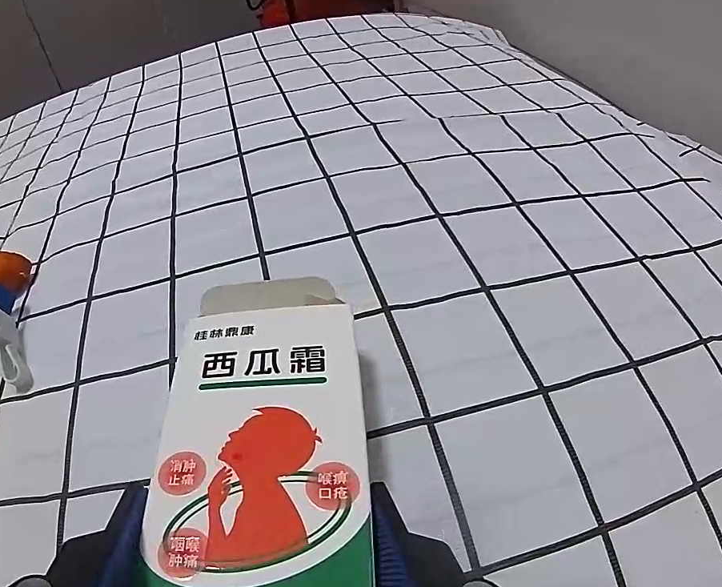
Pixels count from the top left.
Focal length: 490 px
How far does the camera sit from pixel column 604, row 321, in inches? The depth is 6.6in.
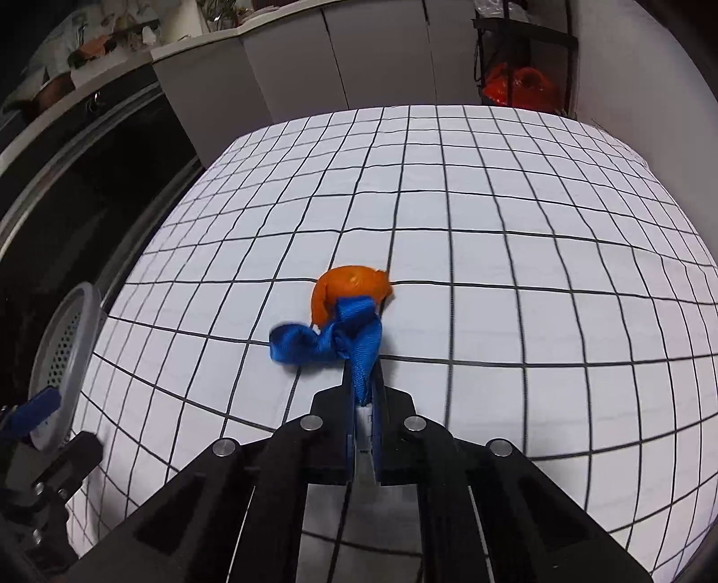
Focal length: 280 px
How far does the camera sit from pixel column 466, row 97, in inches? The depth is 30.1in.
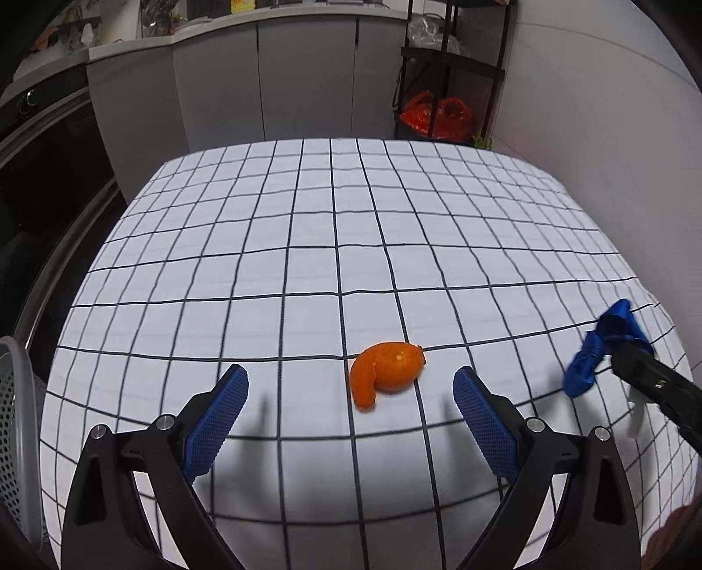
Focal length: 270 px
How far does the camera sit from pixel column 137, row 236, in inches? The depth is 8.7in.
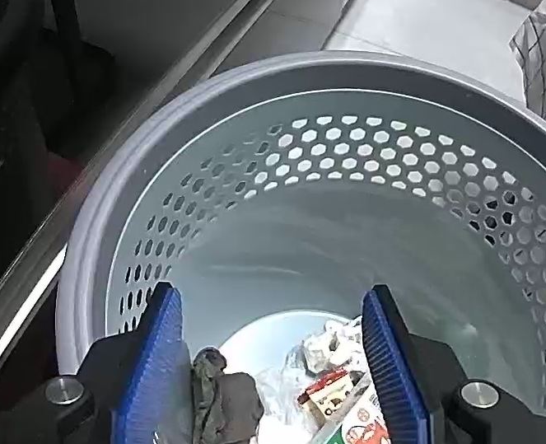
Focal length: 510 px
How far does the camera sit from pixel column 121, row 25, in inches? The depth is 10.5in.
